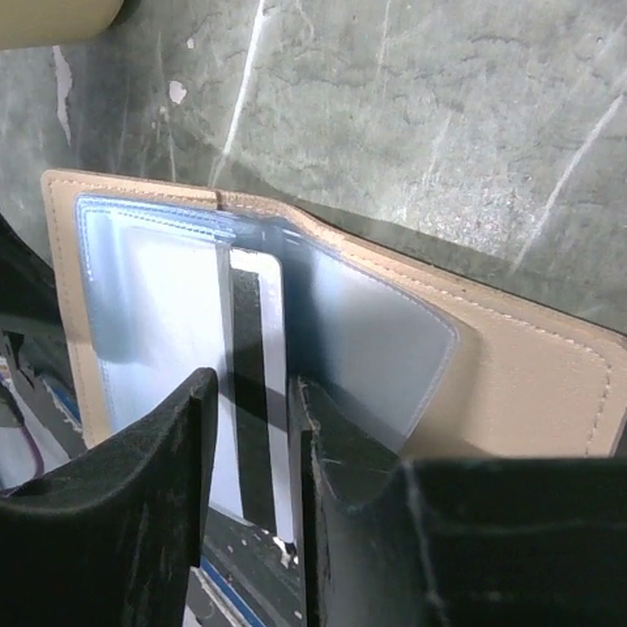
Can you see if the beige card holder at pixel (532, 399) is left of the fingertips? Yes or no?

No.

